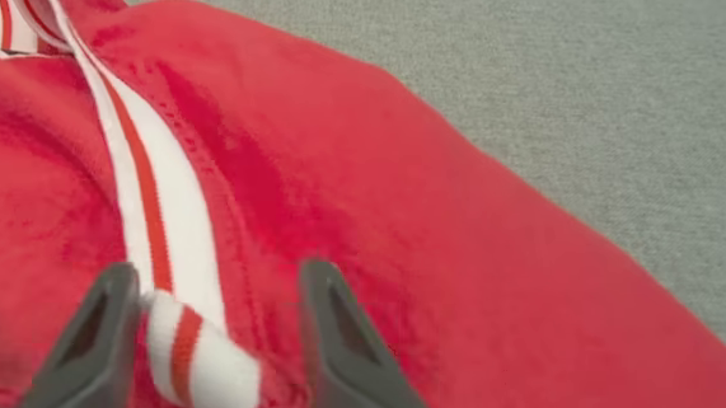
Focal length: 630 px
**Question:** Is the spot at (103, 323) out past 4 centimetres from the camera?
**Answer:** yes

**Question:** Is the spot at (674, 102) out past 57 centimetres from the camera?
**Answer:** no

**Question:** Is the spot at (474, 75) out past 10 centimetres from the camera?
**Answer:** yes

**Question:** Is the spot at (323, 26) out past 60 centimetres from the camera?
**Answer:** no

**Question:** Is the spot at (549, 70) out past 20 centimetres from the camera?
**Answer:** yes

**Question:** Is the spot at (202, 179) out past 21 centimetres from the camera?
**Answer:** no

